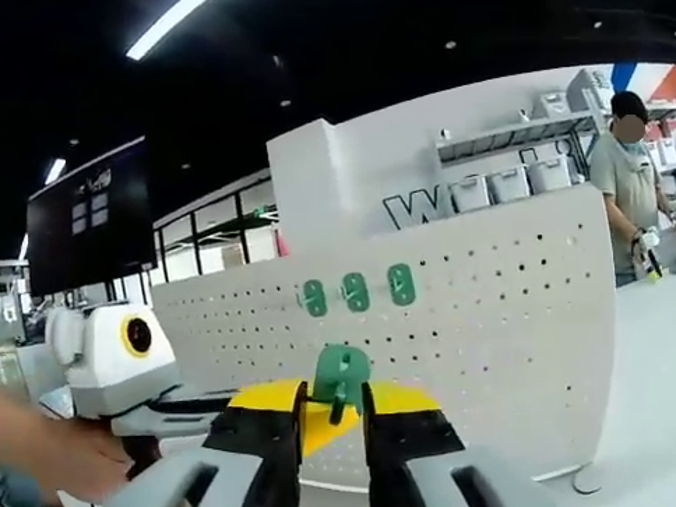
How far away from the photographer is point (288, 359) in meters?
0.370

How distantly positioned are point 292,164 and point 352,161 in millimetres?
625

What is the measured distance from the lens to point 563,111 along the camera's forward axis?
171.2 centimetres

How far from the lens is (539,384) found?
9.88 inches

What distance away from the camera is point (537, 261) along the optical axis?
0.253 meters

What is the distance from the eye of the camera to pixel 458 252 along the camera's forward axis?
284 millimetres

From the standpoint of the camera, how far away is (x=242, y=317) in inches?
15.59

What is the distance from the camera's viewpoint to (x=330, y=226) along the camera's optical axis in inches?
110.68

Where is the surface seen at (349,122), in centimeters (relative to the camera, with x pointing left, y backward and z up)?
(-13.6, -293.7, 139.7)

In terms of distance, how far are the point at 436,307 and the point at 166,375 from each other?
0.840ft

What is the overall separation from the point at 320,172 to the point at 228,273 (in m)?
2.566

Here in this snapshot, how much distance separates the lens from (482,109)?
2.377m

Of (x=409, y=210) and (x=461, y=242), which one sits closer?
(x=461, y=242)

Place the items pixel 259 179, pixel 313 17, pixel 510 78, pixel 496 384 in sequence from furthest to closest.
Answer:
pixel 259 179, pixel 510 78, pixel 313 17, pixel 496 384

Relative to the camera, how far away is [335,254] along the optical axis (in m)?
0.335

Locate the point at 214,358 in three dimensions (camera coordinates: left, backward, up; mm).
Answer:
(197, -427, -171)

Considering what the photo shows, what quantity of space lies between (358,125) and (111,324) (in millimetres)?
3119

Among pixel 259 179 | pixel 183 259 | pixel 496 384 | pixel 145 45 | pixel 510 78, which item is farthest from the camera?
pixel 183 259

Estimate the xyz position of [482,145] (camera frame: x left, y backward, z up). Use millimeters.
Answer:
(-1233, -2177, 896)

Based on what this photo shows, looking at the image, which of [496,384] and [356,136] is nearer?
[496,384]

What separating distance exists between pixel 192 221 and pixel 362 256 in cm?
485.5

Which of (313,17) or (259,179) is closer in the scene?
(313,17)

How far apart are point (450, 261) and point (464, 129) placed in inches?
106.98
